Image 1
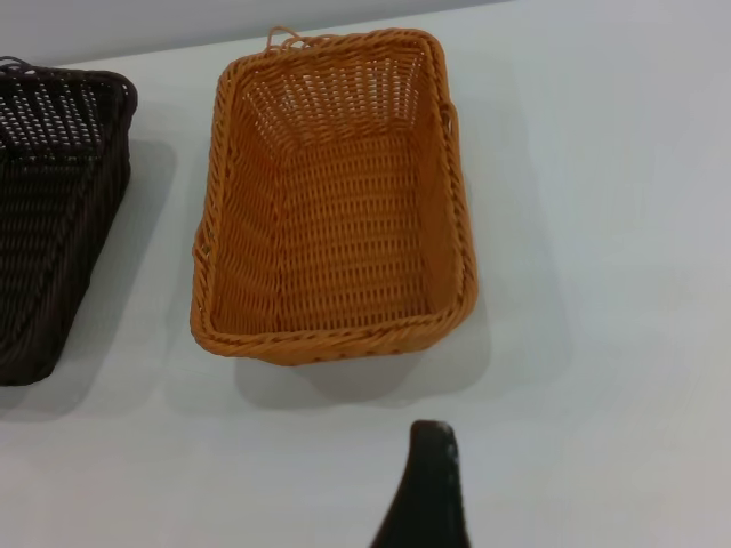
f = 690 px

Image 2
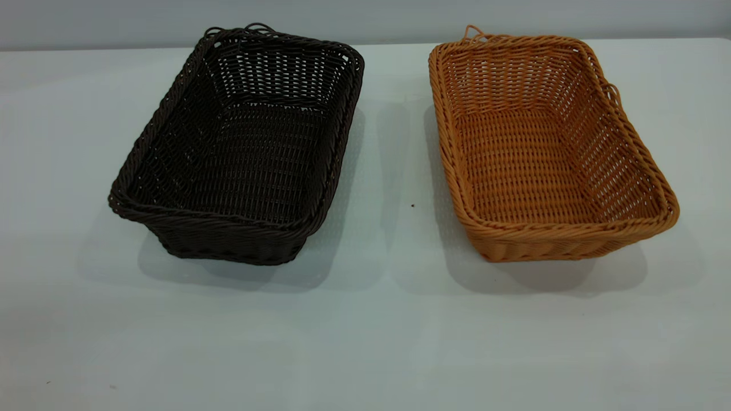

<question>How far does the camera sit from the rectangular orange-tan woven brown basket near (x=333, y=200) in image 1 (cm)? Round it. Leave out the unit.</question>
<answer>62</answer>
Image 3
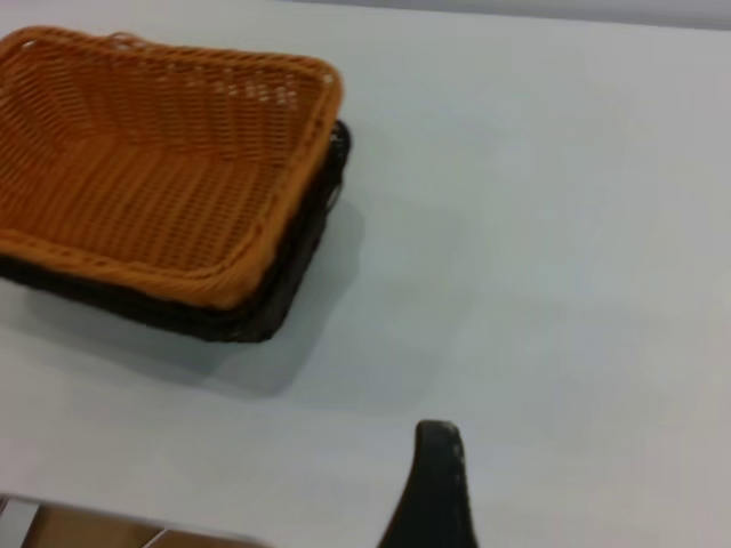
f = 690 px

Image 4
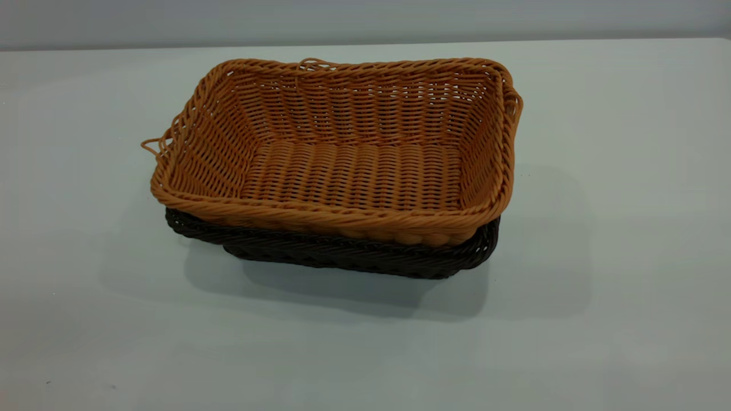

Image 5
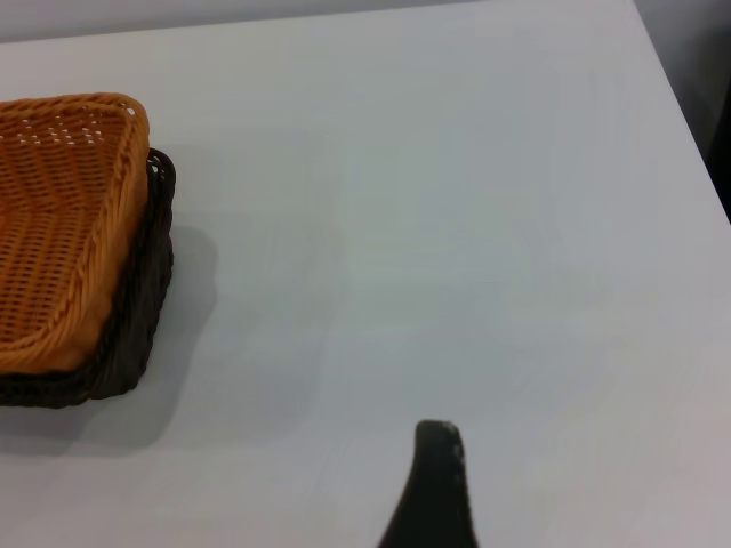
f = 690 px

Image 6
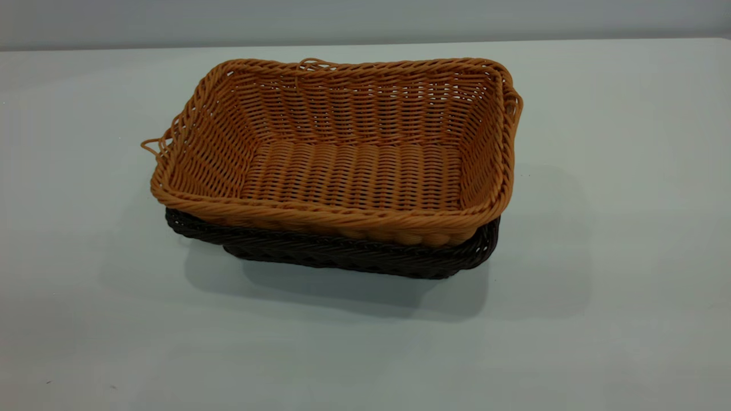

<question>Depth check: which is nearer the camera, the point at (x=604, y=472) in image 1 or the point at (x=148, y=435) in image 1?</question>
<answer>point at (x=604, y=472) in image 1</answer>
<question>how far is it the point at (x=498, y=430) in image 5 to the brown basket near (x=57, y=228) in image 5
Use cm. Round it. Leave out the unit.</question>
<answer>36</answer>
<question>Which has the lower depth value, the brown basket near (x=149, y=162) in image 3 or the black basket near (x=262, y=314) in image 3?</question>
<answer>black basket</answer>
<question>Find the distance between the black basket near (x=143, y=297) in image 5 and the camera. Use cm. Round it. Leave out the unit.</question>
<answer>47</answer>
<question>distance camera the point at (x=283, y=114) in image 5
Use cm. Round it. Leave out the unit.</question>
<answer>67</answer>
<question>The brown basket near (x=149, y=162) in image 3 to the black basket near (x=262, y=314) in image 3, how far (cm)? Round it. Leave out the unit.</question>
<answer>21</answer>
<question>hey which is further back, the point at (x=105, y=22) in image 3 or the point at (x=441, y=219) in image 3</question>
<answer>point at (x=105, y=22) in image 3</answer>
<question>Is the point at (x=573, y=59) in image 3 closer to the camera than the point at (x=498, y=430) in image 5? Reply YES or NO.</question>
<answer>NO</answer>
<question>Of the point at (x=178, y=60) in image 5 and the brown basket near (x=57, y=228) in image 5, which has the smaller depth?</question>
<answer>brown basket near (x=57, y=228) in image 5</answer>
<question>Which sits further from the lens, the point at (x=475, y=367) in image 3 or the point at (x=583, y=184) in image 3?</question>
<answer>point at (x=583, y=184) in image 3</answer>
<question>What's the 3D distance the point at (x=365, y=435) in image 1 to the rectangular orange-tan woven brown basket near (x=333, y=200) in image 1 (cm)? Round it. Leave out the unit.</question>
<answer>22</answer>
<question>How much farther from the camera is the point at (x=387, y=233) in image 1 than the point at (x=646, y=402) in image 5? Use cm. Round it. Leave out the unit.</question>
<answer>10</answer>
